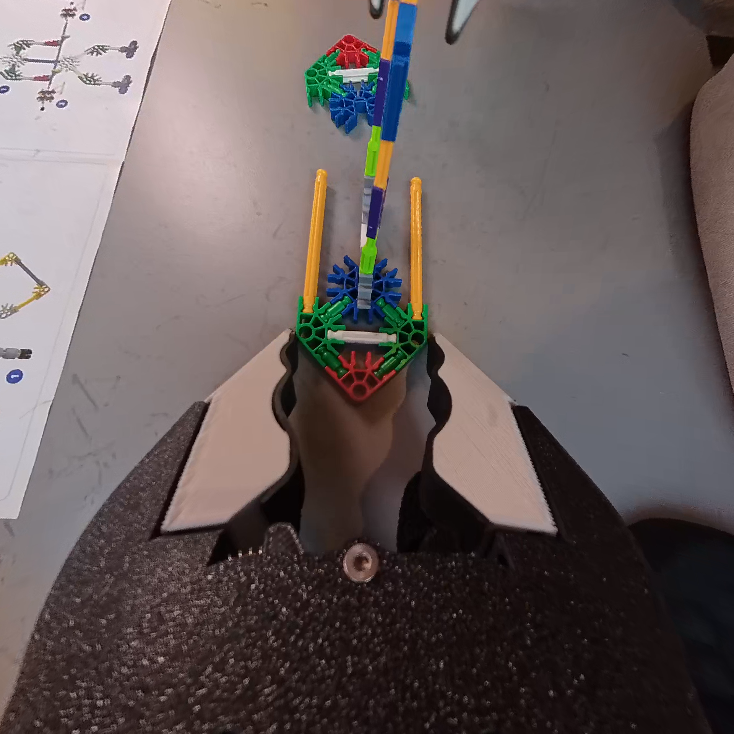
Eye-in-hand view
> Find the distance between the point at (50, 171) and the camera.
The point at (50, 171) is at a depth of 17.4 cm.
> The point at (70, 688) and the point at (25, 666): which one is nearer to the camera?
Between the point at (25, 666) and the point at (70, 688), the nearer to the camera turns out to be the point at (70, 688).
> between the point at (732, 721) and the point at (39, 15) which is further from camera
Seen from the camera, of the point at (732, 721) and the point at (39, 15) the further one is the point at (39, 15).
